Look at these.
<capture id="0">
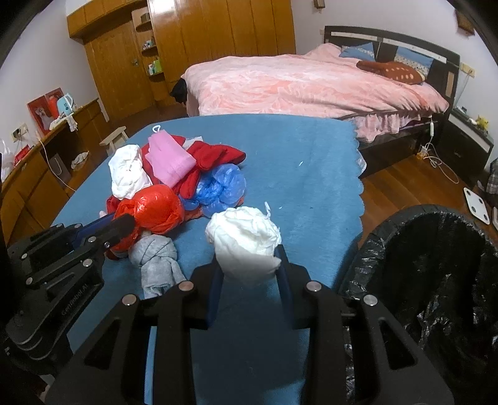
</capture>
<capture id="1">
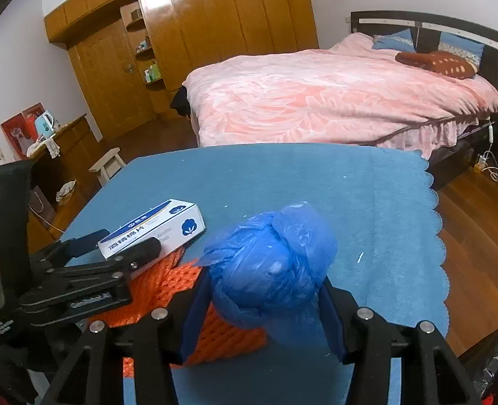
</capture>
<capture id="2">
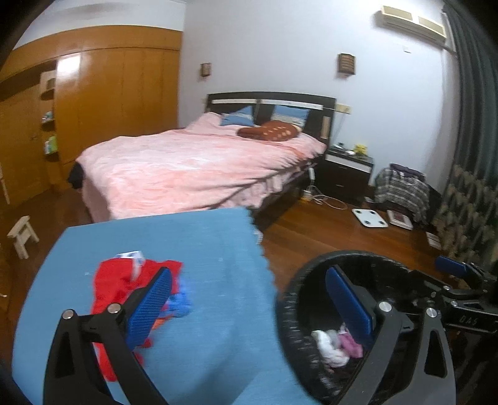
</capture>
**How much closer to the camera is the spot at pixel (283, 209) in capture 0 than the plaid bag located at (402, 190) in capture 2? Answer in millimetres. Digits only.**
1196

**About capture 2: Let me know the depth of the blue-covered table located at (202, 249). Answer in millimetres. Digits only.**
392

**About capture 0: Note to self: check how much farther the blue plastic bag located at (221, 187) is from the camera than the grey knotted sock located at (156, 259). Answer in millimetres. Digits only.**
49

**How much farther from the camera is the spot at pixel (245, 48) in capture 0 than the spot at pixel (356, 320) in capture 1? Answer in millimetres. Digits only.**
2231

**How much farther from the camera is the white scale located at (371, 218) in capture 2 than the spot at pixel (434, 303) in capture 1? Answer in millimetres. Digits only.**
1360

